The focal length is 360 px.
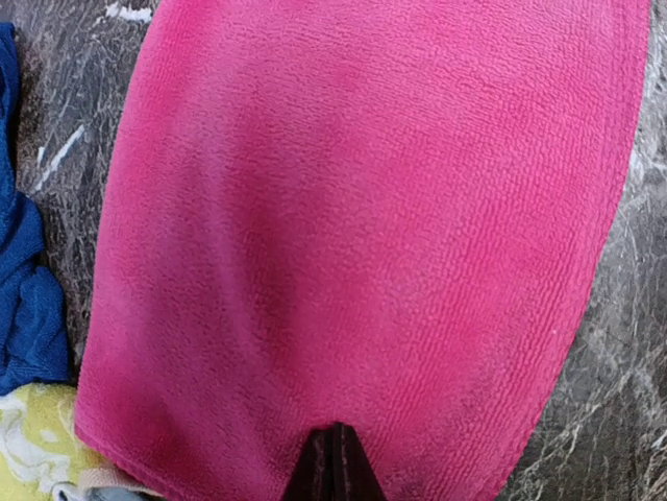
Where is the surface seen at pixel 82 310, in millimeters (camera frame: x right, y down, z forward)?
(-105, 25, 129)

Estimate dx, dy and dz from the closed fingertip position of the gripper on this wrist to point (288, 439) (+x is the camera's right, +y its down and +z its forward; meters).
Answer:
(-0.013, 0.001, 0.002)

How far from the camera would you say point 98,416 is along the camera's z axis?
0.109 meters

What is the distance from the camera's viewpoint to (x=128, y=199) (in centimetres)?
10.7

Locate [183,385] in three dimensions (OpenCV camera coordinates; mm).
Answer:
(-46, 43, 105)

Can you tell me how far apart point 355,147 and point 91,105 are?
11.8 cm

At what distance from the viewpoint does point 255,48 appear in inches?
3.66

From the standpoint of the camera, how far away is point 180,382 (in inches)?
4.13

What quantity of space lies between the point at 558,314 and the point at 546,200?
2.9cm

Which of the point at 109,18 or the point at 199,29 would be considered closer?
the point at 199,29

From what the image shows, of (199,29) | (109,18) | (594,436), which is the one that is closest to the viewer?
(594,436)

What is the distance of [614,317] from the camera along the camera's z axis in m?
0.071

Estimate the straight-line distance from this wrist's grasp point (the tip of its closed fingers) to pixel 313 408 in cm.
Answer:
1.2

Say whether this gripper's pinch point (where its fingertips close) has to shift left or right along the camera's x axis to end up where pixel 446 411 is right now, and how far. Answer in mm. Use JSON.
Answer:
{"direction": "right", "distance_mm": 30}

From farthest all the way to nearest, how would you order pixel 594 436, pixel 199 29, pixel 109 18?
pixel 109 18 > pixel 199 29 > pixel 594 436

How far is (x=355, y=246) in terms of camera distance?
0.295ft

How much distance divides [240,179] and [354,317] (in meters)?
0.049

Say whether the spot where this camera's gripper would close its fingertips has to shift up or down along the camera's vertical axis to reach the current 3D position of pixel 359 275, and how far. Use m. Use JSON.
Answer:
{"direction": "up", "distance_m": 0.048}

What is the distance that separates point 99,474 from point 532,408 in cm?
14.5

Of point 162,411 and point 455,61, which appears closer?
point 455,61

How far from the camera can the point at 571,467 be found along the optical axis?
75 millimetres

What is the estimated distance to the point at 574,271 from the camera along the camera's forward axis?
75mm

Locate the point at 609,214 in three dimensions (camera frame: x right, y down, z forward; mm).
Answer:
(72, -10, 71)

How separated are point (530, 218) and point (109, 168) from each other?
0.141 metres

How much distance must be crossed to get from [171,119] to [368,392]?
0.100 metres

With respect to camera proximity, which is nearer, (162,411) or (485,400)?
(485,400)

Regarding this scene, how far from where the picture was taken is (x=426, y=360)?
86mm
